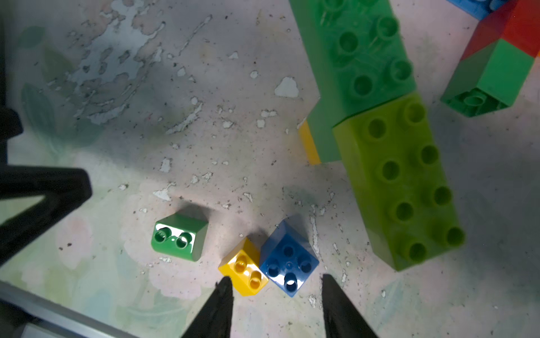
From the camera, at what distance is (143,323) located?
0.566 feet

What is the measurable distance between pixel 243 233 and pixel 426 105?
0.661 feet

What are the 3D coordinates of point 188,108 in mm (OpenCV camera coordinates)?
(-76, -56, 171)

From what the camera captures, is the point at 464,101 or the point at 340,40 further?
the point at 464,101

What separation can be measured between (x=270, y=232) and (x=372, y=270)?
10.0 cm

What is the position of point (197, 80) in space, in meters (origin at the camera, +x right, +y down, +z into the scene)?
(-0.068, -0.079, 0.172)

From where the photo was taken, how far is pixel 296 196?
6.86 inches

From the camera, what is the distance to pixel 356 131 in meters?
0.076

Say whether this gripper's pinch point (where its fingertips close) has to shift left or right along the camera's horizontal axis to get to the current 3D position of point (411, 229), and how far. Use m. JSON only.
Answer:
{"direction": "right", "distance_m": 0.056}

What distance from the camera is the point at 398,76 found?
76 mm

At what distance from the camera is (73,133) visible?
16.9cm

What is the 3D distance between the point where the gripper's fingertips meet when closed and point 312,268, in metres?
0.048

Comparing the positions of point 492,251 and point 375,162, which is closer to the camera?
point 375,162

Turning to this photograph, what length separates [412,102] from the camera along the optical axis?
7.4 cm

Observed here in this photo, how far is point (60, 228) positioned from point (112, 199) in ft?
0.172

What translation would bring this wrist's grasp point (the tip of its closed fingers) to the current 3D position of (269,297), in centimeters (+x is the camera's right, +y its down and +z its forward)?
(-0.4, 5.4, 7.9)

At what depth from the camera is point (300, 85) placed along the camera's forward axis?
0.570ft

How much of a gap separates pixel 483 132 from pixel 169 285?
31.9cm

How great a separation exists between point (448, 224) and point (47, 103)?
0.971 feet

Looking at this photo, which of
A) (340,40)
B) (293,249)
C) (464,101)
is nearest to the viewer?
(340,40)

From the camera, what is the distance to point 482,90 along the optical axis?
14.6 centimetres

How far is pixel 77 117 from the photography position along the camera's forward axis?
16.9cm

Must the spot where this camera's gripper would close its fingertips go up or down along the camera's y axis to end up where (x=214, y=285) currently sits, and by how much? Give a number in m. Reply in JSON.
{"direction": "down", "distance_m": 0.043}

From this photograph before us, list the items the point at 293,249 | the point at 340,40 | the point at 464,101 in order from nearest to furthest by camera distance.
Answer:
the point at 340,40 → the point at 293,249 → the point at 464,101

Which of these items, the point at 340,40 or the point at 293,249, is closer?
the point at 340,40

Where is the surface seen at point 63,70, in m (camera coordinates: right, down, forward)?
(-0.186, -0.086, 0.169)

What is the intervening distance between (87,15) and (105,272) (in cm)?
21.4
